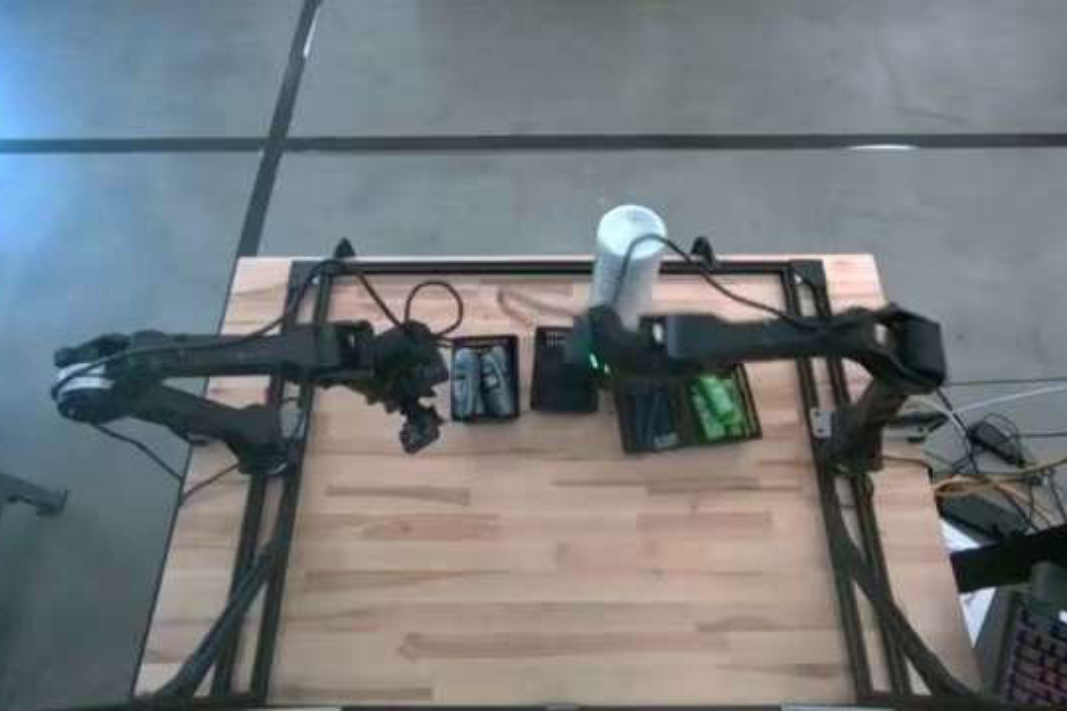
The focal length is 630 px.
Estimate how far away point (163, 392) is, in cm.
77.9
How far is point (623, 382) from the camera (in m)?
0.826
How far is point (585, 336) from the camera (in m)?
0.752
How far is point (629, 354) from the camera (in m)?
0.757
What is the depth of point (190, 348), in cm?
69.9
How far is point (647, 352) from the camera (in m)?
0.742
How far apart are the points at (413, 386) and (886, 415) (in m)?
0.628
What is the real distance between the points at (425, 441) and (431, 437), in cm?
1.1
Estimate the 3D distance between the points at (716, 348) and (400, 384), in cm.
42.1
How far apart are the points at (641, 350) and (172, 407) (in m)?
0.584
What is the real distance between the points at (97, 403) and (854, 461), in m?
0.966
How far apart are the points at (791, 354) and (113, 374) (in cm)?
76.3
